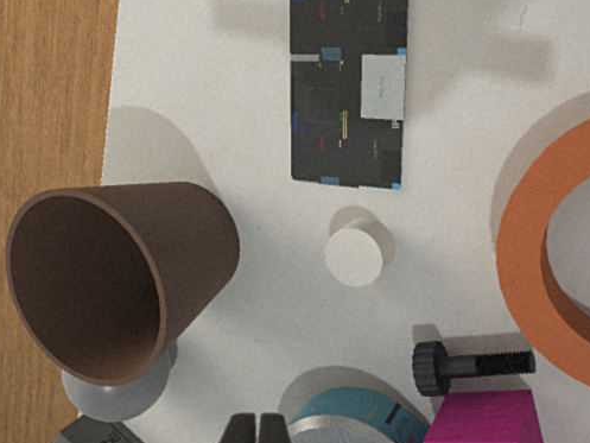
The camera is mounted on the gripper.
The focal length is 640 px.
Of the cap @ (360, 252) and the cup @ (107, 276), which sits deeper in the scene? -> Probably the cup.
Estimate the distance between the camera and the bolt @ (446, 367). -> That's 27.5 cm.
What's the range from the camera to the card @ (348, 84)? -> Roughly 27.8 cm.
